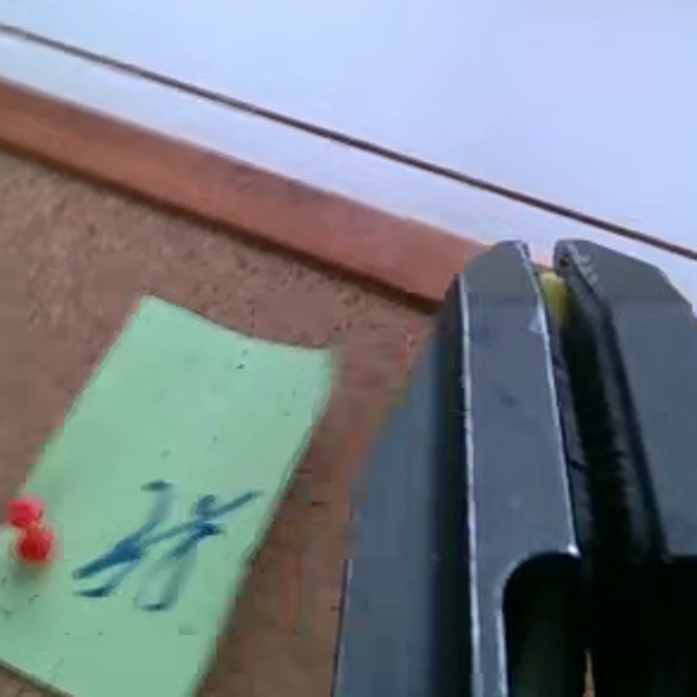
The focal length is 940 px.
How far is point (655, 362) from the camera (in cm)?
7.1
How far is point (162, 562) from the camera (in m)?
0.168
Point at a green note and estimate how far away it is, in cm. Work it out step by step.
Location: (160, 479)
Endpoints: (49, 689), (222, 328)
Size in pixels = √((222 − 49)² + (689 − 328)²) = 400 px
Physical size ≈ 7.2 cm
Depth = focal length × physical size ÷ size in pixels = 940 × 7.2 ÷ 400 = 16.9 cm
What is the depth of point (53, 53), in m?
0.252
